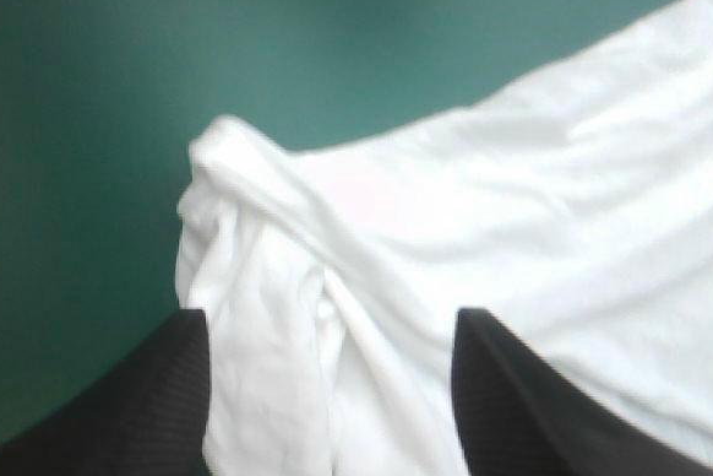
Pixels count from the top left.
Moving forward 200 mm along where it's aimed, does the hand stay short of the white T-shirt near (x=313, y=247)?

No

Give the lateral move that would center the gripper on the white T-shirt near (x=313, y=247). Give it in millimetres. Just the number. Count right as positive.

-8

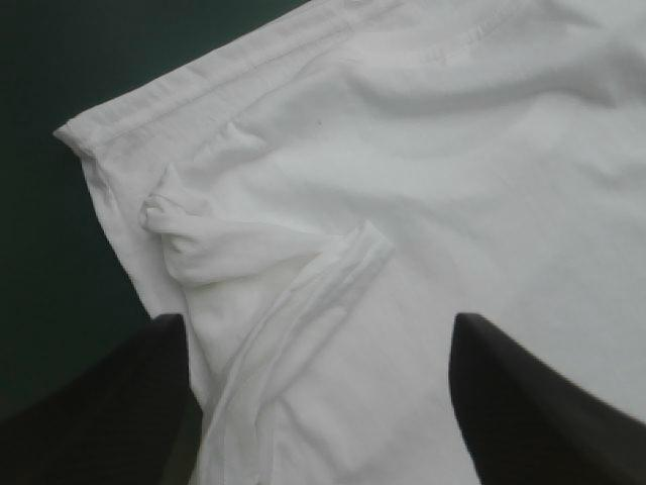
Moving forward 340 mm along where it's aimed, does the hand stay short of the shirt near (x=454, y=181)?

No

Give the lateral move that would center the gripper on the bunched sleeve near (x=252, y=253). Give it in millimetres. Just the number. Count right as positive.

-36

